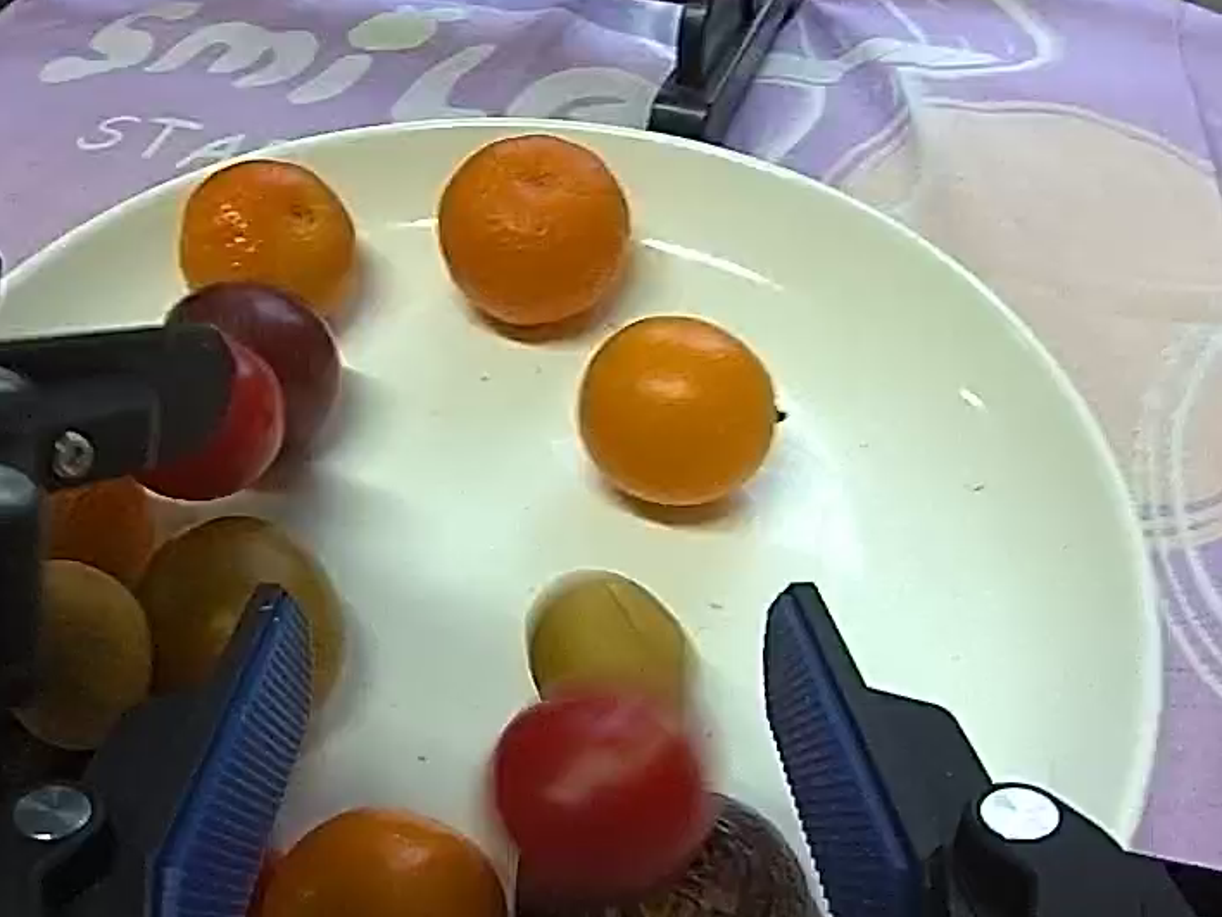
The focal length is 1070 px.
Which side edge, right or left, would the white oval plate at (951, 499) leave the frame through if it took the shortest horizontal path out? -> right
If the camera were focused on the orange fruit at (530, 211), would switching to the red tomato at (606, 810) mean focusing farther away? -> no
Dragging both straight at the camera, does the red tomato at (606, 810) reach it after the orange fruit at (530, 211)? -> no
